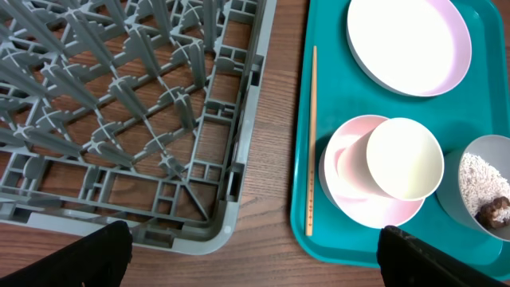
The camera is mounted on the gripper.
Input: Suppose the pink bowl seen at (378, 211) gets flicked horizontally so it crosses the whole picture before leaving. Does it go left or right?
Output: left
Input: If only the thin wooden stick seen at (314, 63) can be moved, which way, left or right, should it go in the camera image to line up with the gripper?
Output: left
